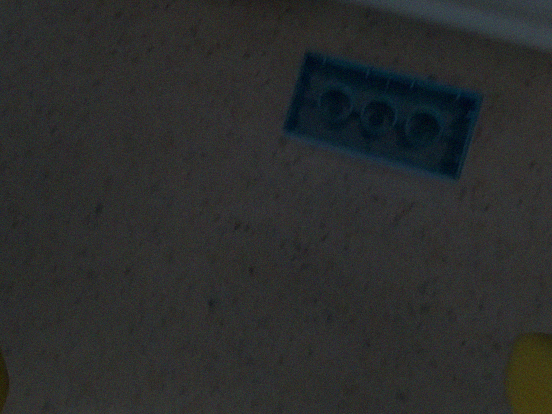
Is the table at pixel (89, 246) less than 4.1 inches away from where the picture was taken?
nope

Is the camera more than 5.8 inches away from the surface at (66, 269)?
yep

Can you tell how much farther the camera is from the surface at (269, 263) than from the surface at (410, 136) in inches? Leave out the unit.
1.1

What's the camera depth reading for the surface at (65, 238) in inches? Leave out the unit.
8.6

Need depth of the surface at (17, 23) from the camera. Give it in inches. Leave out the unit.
8.6

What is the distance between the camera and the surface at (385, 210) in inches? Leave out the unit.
8.0

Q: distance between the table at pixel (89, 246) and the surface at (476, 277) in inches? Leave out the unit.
6.3

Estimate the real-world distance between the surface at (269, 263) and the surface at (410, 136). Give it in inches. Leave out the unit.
3.0

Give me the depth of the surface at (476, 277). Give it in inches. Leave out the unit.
7.9

